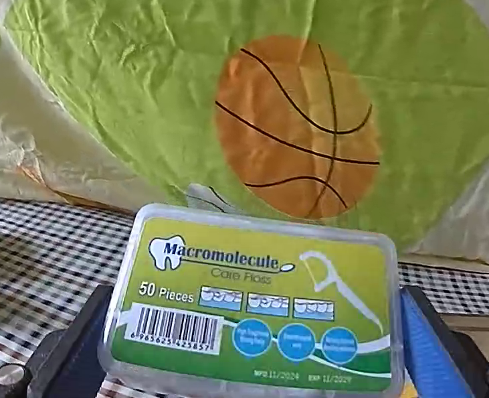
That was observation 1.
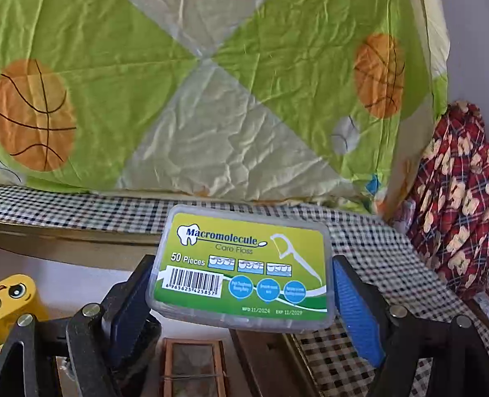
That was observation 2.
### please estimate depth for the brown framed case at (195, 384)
12.0 cm.

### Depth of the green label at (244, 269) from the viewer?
10.0 cm.

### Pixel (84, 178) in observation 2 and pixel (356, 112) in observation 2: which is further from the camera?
Pixel (356, 112) in observation 2.

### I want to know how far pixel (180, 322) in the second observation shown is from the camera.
18.3 cm.

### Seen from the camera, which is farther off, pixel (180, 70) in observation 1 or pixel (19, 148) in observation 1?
Pixel (19, 148) in observation 1.

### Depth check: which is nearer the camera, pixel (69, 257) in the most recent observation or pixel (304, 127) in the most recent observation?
Pixel (69, 257) in the most recent observation.

